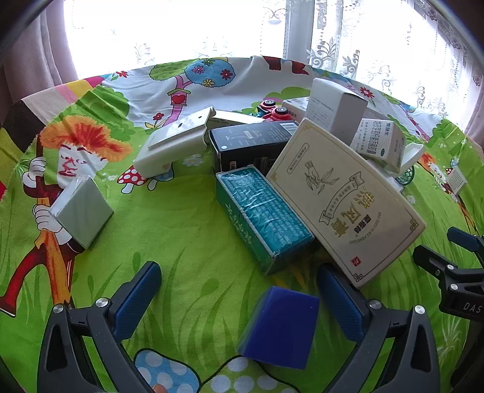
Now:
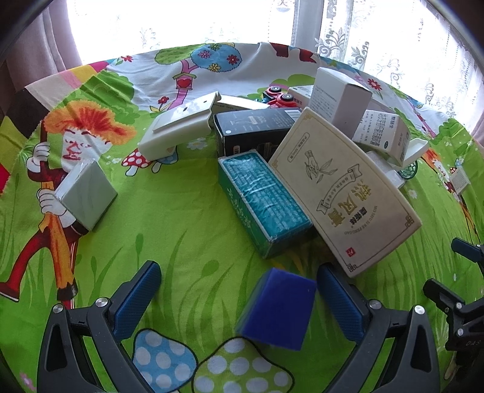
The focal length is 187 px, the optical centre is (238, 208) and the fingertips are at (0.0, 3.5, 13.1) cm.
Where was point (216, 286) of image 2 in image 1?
[216, 305]
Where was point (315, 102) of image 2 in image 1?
[312, 113]
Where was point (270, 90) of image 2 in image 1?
[265, 104]
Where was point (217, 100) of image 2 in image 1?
[212, 115]
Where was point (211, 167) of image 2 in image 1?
[208, 184]
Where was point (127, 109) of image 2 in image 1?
[122, 125]
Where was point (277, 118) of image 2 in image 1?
[272, 131]
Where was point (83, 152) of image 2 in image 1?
[78, 169]
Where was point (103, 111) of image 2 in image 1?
[98, 127]
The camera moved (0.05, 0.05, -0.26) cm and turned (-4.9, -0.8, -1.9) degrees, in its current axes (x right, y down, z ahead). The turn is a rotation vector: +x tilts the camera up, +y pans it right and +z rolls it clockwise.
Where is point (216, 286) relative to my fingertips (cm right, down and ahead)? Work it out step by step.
Match in image 1: (216, 305)
Lens distortion: too large to triangulate
Depth ~ 10.6 cm
Right of the camera ~ -1.4 cm
Down from the camera ~ 4.7 cm
Offset = (right, down, depth) - fingertips = (-1.4, 4.7, 10.6) - (0.0, 3.5, 13.1) = (-1.4, 1.2, -2.5) cm
Would closing now pinch that exact spot? maybe
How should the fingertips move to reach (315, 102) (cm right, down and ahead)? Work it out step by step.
Match in image 1: (312, 113)
Lens distortion: too large to triangulate
Depth ~ 14.3 cm
Right of the camera ~ 7.1 cm
Down from the camera ~ -9.9 cm
Offset = (right, down, depth) - fingertips = (7.1, -9.9, 14.3) - (0.0, 3.5, 13.1) = (7.1, -13.4, 1.2) cm
Would closing now pinch that exact spot? no
